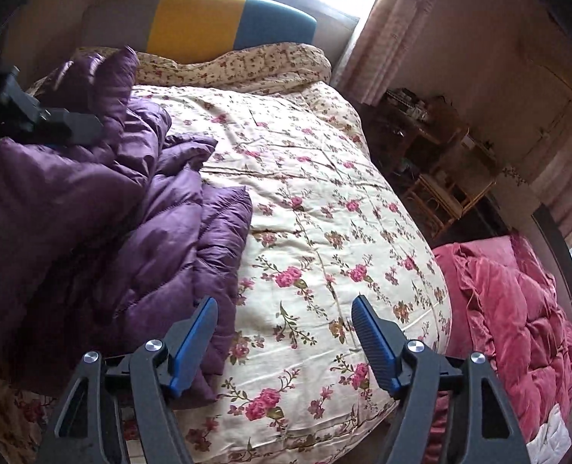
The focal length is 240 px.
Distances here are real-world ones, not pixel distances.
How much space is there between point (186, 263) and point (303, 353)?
124mm

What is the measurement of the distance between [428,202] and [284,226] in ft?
4.384

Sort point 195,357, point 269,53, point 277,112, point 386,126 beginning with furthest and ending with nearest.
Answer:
1. point 386,126
2. point 269,53
3. point 277,112
4. point 195,357

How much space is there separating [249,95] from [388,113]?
112.6 centimetres

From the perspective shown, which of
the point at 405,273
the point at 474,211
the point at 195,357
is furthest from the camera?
the point at 474,211

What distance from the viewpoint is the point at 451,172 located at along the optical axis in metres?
1.405

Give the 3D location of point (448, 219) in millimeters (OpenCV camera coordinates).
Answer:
(995, -89, 1187)

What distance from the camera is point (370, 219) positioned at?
0.351 m

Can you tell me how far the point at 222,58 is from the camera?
0.766 m

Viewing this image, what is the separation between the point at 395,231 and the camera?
353 mm

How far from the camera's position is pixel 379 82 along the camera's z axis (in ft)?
3.727

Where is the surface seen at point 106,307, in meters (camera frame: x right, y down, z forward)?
(-0.105, 0.043, 0.102)

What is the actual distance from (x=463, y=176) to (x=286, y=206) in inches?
66.99

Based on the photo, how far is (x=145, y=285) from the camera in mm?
118

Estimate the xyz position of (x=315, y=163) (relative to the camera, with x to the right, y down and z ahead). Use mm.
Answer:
(52, -119, 392)

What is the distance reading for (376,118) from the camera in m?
1.421

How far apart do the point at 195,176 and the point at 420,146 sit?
1.684 meters

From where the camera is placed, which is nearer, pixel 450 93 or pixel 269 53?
pixel 269 53

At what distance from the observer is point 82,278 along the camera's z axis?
10.0 cm

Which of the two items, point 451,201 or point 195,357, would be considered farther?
point 451,201

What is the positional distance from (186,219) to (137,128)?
8.6 centimetres

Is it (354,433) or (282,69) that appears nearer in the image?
(354,433)

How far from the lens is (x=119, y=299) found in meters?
0.107
